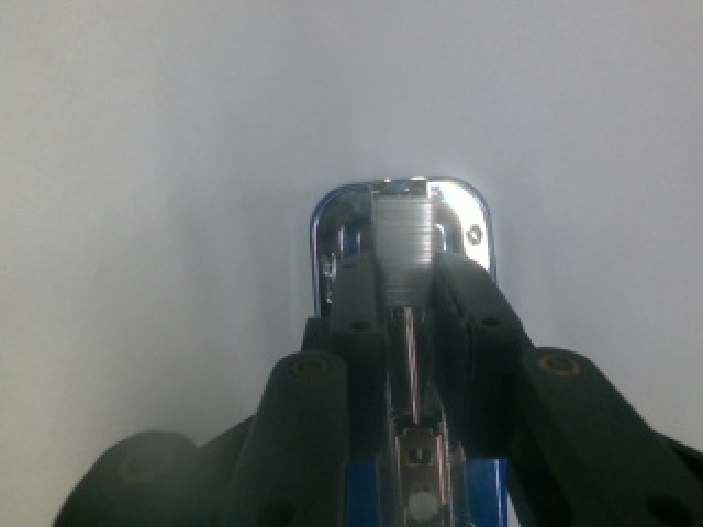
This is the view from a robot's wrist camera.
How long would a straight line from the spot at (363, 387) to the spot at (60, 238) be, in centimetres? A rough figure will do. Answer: 14 centimetres
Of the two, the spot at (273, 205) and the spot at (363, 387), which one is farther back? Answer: the spot at (273, 205)
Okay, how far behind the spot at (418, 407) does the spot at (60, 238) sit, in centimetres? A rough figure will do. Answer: 7 centimetres
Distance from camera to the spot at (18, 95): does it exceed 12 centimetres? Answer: yes
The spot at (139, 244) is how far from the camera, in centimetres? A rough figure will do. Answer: 17 centimetres
